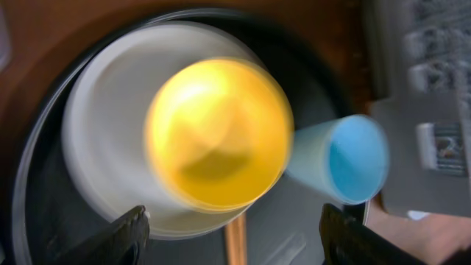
Input: Determine the left-right offset of the black tray at 54,219 from the fingertips. Round it.
Output: Left 15 centimeters
Input: distance from fingertips to the yellow bowl at 218,126? Round it.
Output: Approximately 15 centimeters
Input: Forward distance along the tool axis, fingertips to the black tray at 54,219? Round it.
Output: Approximately 7 centimeters
Input: Work out whether, in its camera frame, the gripper shifts up or down to point straight at the black tray at 54,219.
Output: Down
